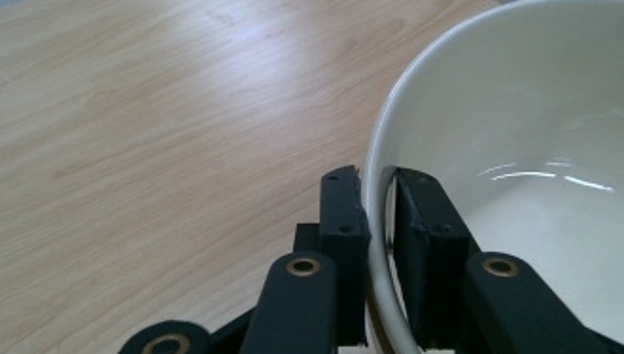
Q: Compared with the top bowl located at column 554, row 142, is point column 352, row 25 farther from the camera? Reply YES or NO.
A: YES.
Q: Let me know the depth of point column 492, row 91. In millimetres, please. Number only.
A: 108
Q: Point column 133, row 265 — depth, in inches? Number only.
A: 8.4
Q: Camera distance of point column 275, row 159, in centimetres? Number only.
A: 24.2
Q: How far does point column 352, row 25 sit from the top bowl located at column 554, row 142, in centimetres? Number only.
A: 21.6
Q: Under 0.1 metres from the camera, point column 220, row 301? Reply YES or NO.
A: NO.
